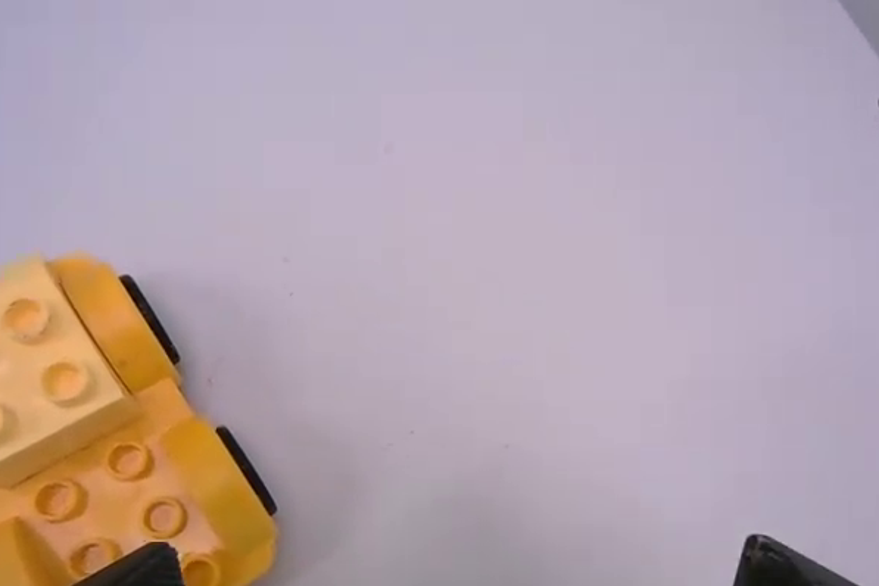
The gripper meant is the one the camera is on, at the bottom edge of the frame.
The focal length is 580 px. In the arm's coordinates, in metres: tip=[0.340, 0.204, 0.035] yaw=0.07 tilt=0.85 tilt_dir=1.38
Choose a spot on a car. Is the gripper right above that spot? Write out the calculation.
Car: pixel (218, 493)
Going straight down, the gripper lands at: (386, 574)
Gap right in the image ≈ -0.043 m
Gap up in the image ≈ 0.016 m
Image right, in the arm's axes = (cos(yaw), sin(yaw)) = (cos(0.07), sin(0.07)) = (0.998, 0.070)
Image up, in the arm's axes = (-sin(yaw), cos(yaw)) = (-0.070, 0.998)
Move = gap right × image right + gap up × image up = -0.043 × (0.998, 0.070) + 0.016 × (-0.070, 0.998) = (-0.044, 0.013) m
New position = tip + move = (0.340, 0.204) + (-0.044, 0.013) = (0.296, 0.217) m
Distance to move = √((-0.044)² + 0.013²) = 0.046 m
Lined up (within 0.02 m)? 0.046 ≥ 0.02, so no
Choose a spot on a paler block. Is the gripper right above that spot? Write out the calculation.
Paler block: pixel (47, 370)
Going straight down, the gripper lands at: (386, 574)
Gap right in the image ≈ -0.077 m
Gap up in the image ≈ 0.039 m
Image right, in the arm's axes = (cos(yaw), sin(yaw)) = (cos(0.07), sin(0.07)) = (0.998, 0.070)
Image up, in the arm's axes = (-sin(yaw), cos(yaw)) = (-0.070, 0.998)
Move = gap right × image right + gap up × image up = -0.077 × (0.998, 0.070) + 0.039 × (-0.070, 0.998) = (-0.080, 0.034) m
New position = tip + move = (0.340, 0.204) + (-0.080, 0.034) = (0.260, 0.238) m
Distance to move = √((-0.080)² + 0.034²) = 0.087 m
Lined up (within 0.02 m)? 0.087 ≥ 0.02, so no
